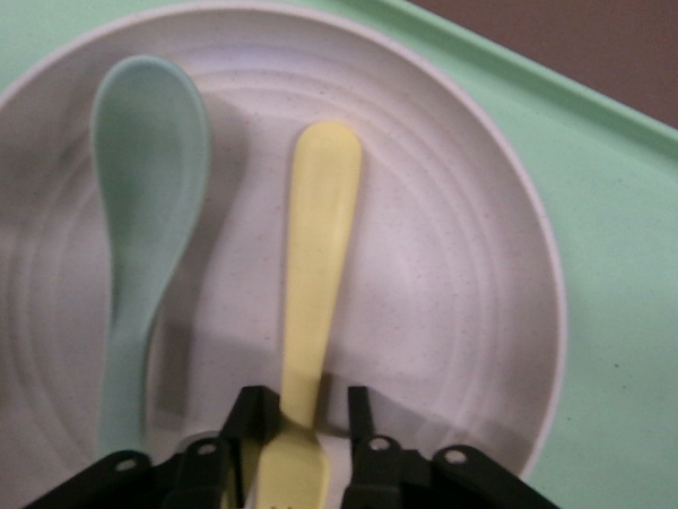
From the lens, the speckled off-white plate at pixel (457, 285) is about 15 cm away.
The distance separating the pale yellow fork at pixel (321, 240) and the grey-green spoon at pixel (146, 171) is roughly 6 cm.
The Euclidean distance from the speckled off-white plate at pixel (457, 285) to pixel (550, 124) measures 6 cm.
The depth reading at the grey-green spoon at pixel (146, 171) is 14 cm.
